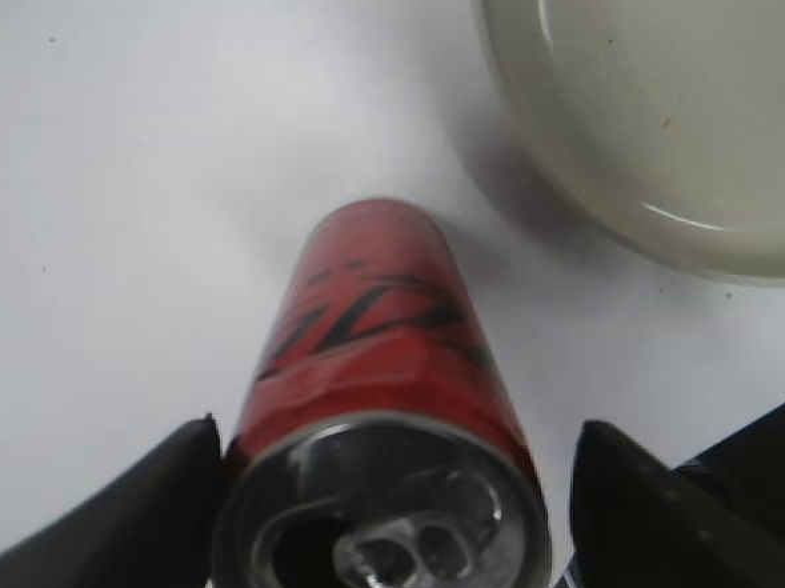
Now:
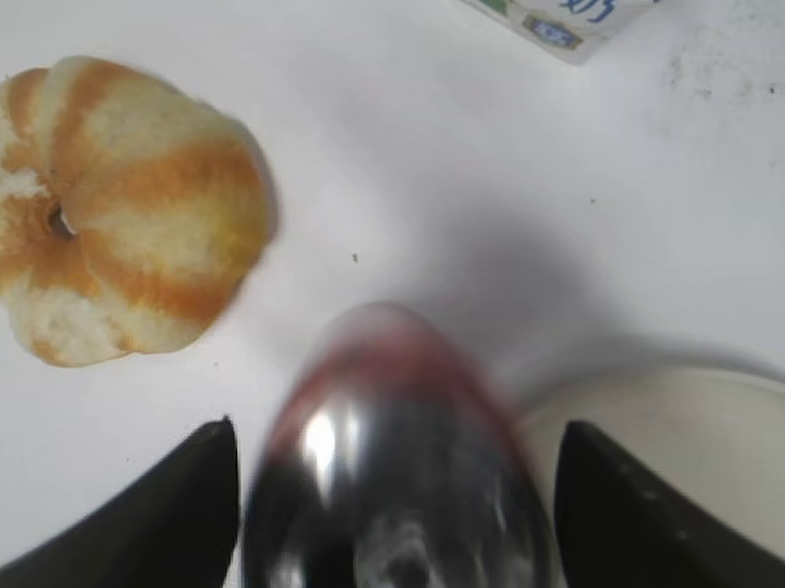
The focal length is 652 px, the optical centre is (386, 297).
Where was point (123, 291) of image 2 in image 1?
out of view
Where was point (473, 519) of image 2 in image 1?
moved
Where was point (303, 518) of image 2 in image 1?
moved
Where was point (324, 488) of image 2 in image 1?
moved
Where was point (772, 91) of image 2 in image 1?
out of view
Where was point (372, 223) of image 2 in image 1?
out of view
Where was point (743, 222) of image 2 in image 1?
out of view
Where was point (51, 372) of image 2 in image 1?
out of view
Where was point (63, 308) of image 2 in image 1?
out of view
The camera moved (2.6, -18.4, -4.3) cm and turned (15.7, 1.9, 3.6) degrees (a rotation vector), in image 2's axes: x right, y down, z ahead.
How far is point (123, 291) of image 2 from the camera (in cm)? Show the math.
Same point in image 1: out of view, so can't triangulate
Depth by eye ~ 21.8 cm
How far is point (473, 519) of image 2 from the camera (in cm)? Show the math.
Same point in image 1: it moved, so can't triangulate
Depth by eye ~ 9.3 cm
